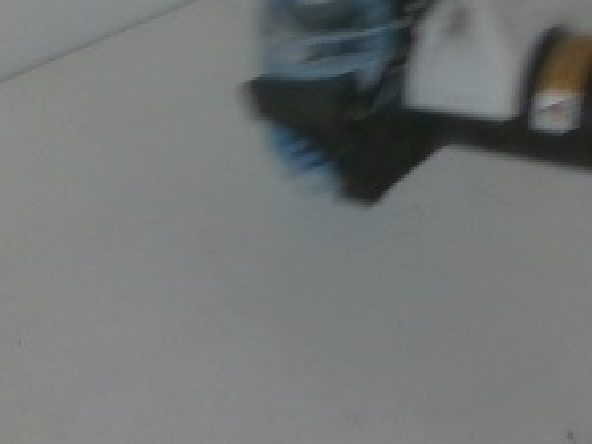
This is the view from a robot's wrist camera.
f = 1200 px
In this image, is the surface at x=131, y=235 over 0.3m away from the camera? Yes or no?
yes
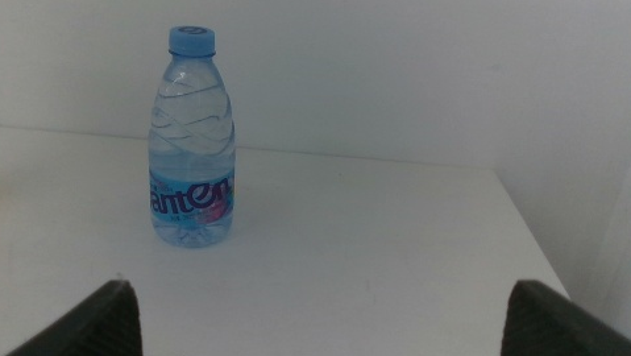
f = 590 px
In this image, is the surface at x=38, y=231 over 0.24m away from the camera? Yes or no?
yes
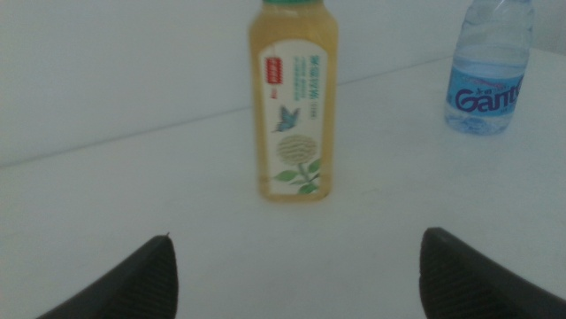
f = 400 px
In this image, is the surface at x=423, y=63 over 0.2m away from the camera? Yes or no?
yes
